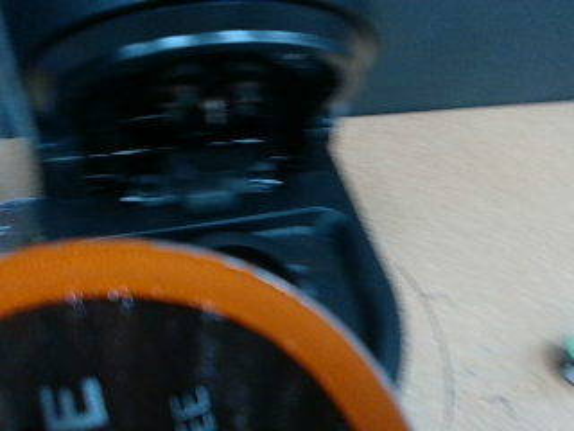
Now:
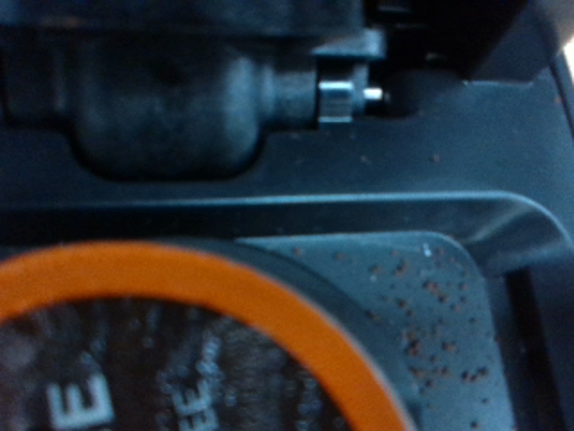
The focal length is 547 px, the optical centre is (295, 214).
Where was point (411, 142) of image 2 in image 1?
[287, 196]
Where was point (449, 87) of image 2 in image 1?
[298, 176]
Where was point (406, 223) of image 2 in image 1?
[290, 224]
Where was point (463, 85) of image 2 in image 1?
[302, 174]
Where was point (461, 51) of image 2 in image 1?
[300, 163]
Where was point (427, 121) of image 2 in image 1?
[291, 188]
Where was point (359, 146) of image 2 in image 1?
[269, 199]
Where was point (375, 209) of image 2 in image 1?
[278, 219]
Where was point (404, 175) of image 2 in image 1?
[286, 206]
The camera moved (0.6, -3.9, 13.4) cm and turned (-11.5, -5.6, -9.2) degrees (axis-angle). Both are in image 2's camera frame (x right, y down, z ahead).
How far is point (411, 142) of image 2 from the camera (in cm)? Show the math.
Match in image 1: (287, 196)
Lens distortion: small
With the camera's turn undone = (287, 196) rotated by (11.5, 5.6, 9.2) degrees = (353, 87)
Shift in x = 353 − 411 = -58 px
Pixels from centre = 353 − 295 = 58 px
Depth = (focal length × move right − pixels from centre × move ahead) / shift = (547 × 0.6 − 58 × 13.4) / (-58) = (328.2 − 777.2) / (-58) = -449 / (-58) = 7.7 cm
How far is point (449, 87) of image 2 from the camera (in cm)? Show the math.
Match in image 1: (298, 176)
Lens distortion: small
With the camera's turn undone = (298, 176) rotated by (11.5, 5.6, 9.2) degrees = (368, 68)
Shift in x = 368 − 449 = -81 px
Pixels from centre = 368 − 295 = 73 px
Depth = (focal length × move right − pixels from centre × move ahead) / shift = (547 × 0.6 − 73 × 13.4) / (-81) = (328.2 − 978.2) / (-81) = -650 / (-81) = 8.0 cm
